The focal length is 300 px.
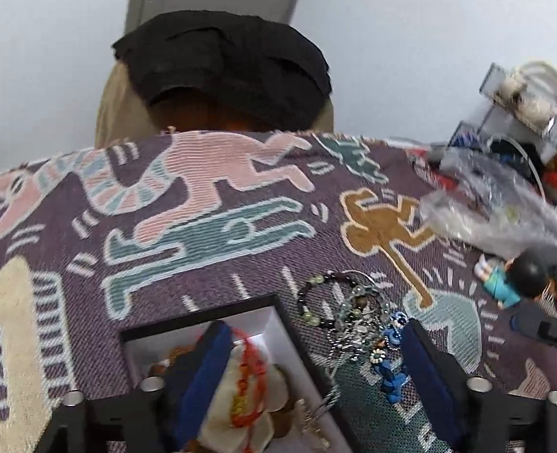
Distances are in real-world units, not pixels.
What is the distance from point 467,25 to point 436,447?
3.494 feet

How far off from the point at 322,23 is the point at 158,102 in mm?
1144

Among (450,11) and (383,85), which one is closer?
(450,11)

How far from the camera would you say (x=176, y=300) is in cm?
22.8

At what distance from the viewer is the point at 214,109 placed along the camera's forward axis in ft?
2.044

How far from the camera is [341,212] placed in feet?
1.177

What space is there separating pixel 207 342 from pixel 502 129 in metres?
0.928

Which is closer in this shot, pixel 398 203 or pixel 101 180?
pixel 101 180

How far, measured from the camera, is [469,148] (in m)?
0.450

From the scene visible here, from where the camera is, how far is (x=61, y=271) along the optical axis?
215 mm

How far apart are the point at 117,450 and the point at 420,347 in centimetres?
19.4

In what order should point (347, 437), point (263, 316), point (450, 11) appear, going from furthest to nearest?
point (450, 11)
point (263, 316)
point (347, 437)

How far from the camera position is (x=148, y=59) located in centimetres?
42.8

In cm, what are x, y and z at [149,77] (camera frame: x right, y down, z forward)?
(-22.5, -25.2, 42.6)

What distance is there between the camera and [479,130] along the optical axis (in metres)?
0.716

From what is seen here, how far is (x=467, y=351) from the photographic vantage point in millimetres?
244

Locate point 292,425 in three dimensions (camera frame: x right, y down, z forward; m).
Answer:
(0.006, 0.128, 0.162)
